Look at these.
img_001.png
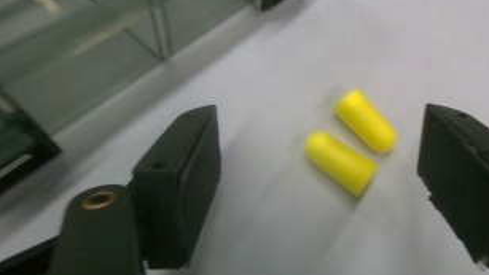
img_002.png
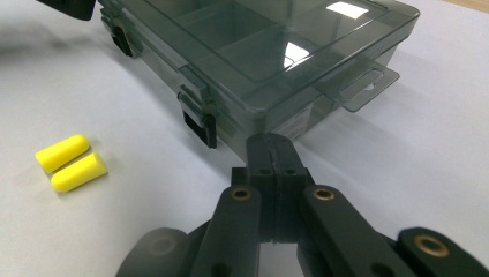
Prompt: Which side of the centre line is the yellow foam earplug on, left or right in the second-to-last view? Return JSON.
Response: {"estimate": "right"}

